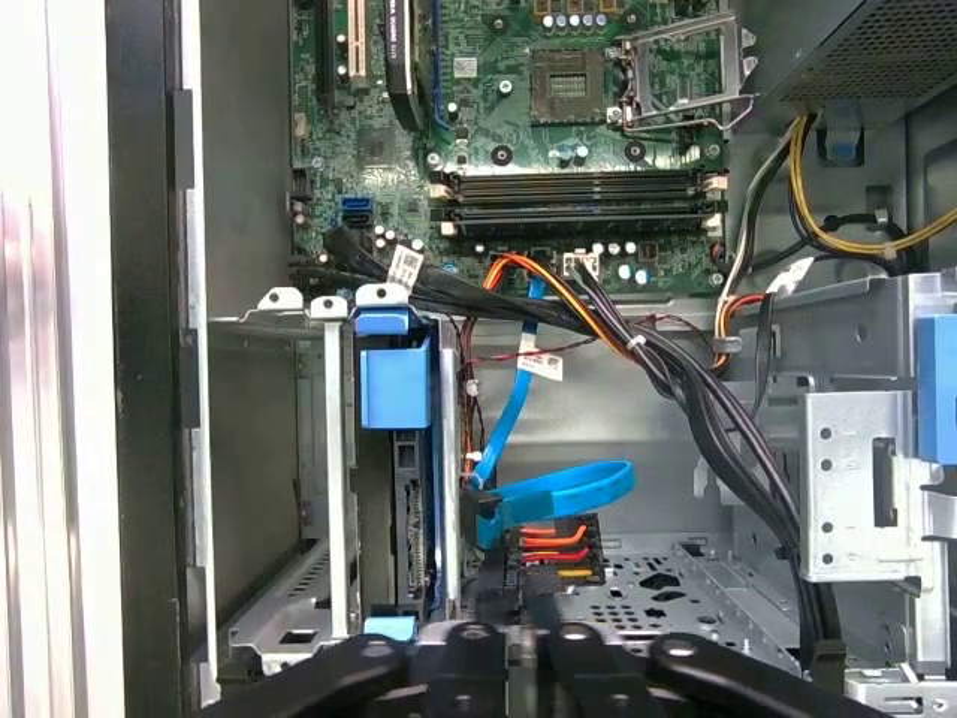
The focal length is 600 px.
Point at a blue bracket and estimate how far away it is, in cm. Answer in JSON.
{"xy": [935, 332], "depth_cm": 17.8}
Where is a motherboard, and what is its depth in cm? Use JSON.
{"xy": [470, 130], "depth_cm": 33.6}
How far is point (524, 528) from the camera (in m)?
0.20
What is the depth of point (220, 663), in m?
0.19
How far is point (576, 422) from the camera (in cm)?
35.2
